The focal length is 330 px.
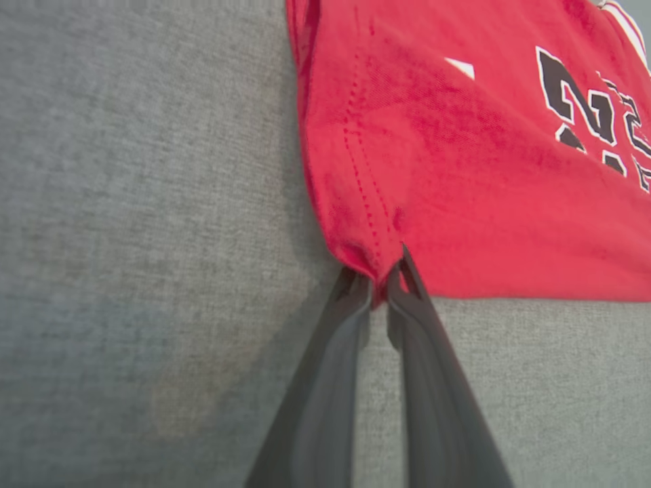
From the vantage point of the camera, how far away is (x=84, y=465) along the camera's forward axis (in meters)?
0.075

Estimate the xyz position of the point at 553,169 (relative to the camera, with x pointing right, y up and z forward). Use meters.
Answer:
(0.112, 0.037, 0.147)

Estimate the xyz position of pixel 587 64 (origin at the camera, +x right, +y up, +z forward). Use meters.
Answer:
(0.184, 0.128, 0.202)

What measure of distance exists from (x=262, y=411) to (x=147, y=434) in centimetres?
2.6

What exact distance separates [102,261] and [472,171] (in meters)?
0.127

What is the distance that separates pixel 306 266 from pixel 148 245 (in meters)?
0.040

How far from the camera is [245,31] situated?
0.102 m

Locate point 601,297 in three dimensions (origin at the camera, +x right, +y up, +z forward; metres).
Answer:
(0.147, -0.029, 0.157)

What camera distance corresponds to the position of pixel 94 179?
0.267 feet

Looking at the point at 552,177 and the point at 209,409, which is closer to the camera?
the point at 209,409

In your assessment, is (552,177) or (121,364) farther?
(552,177)

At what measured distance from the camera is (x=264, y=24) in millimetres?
105

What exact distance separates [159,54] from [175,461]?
10.3cm

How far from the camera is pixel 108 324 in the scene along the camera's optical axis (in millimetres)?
79

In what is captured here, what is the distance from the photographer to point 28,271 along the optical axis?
0.075 m

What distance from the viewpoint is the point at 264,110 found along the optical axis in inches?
3.93

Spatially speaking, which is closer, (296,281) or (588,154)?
(296,281)

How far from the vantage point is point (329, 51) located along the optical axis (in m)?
0.105

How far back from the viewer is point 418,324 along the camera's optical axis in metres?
0.071

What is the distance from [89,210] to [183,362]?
0.135 ft

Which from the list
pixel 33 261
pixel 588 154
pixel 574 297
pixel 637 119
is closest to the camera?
pixel 33 261

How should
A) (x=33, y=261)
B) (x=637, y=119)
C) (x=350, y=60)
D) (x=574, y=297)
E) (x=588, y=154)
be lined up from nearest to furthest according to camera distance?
(x=33, y=261) < (x=350, y=60) < (x=574, y=297) < (x=588, y=154) < (x=637, y=119)

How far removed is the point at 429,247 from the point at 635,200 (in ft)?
0.564
